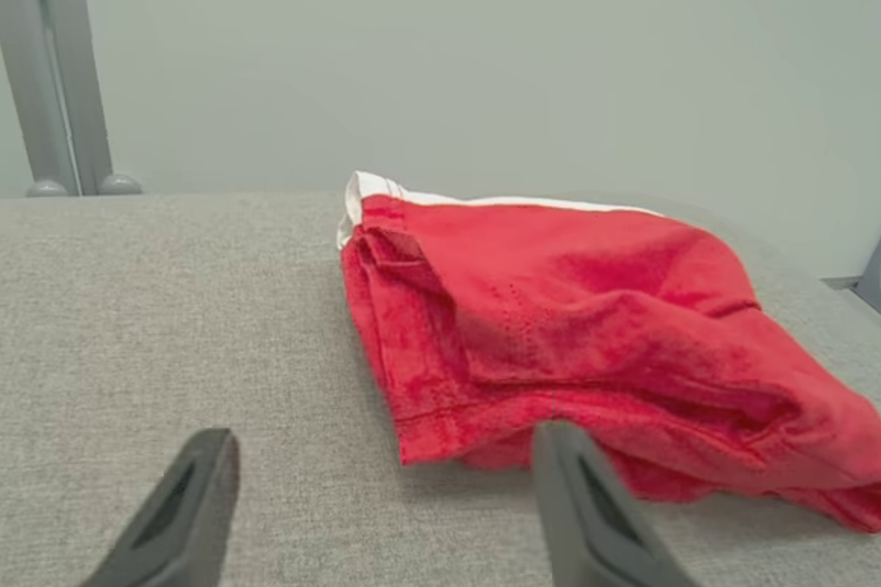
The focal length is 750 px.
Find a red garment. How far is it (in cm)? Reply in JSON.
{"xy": [543, 313], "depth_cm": 18.6}
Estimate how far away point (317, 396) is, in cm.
24.4
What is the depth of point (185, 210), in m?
0.363
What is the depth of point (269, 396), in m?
0.242
